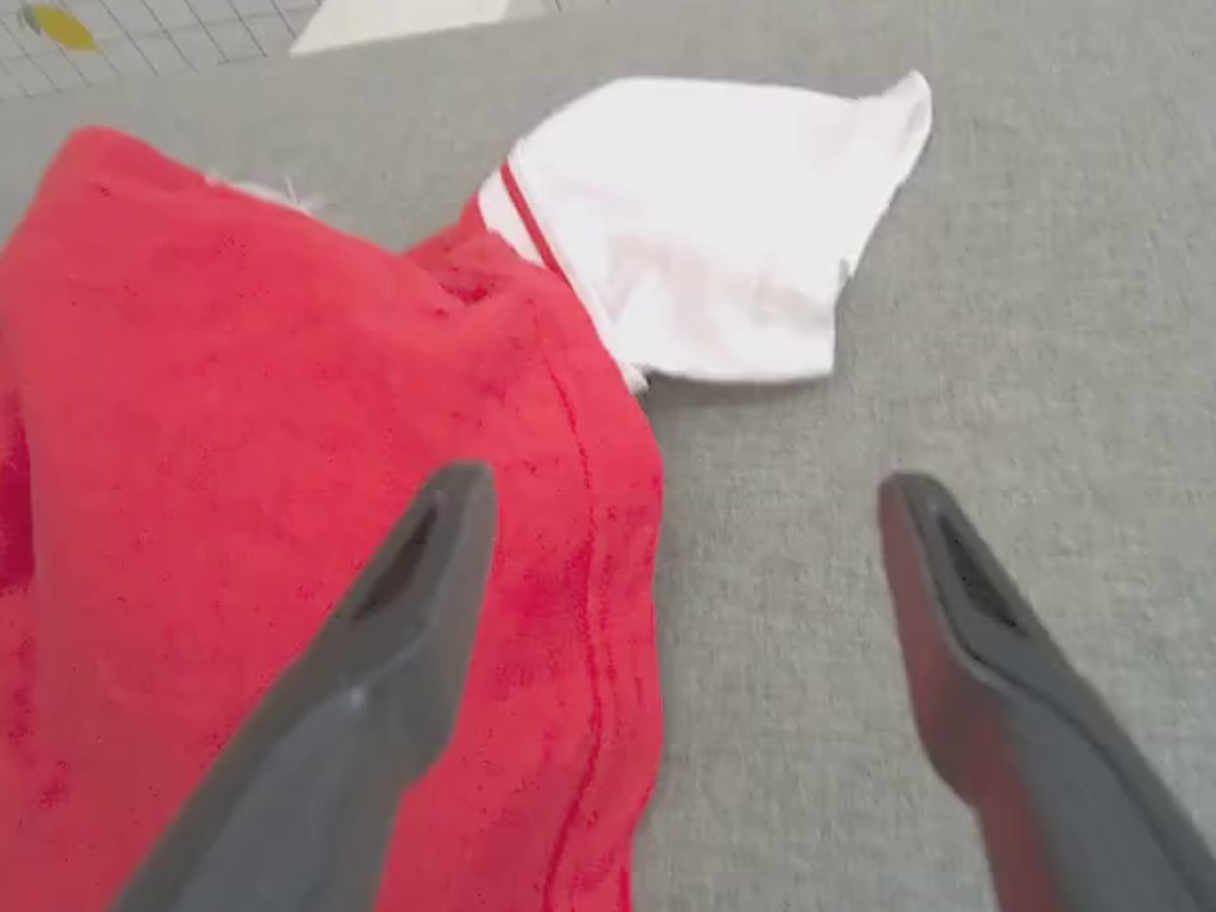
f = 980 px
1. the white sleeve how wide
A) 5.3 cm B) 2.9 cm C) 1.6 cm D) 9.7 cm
D)
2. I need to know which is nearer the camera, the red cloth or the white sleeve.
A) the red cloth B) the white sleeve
A)
